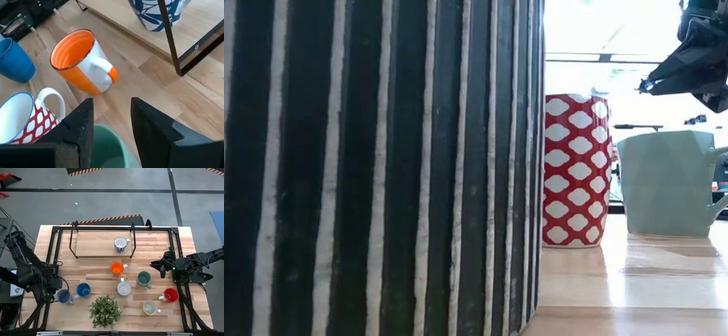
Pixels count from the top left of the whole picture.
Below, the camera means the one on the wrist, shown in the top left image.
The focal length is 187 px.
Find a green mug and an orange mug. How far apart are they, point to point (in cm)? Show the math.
Green mug: pixel (106, 153), depth ≈ 25.5 cm
Orange mug: pixel (81, 61), depth ≈ 27.5 cm
Gap across the image ≈ 13.3 cm
Depth gap = 27.5 − 25.5 = 2.0 cm
Straight-line distance = √(gap across the image² + depth gap²) = √(13.3² + 2.0²) = 13.4 cm
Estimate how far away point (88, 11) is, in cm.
57.7
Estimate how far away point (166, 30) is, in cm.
22.2
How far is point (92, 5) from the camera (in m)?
0.49
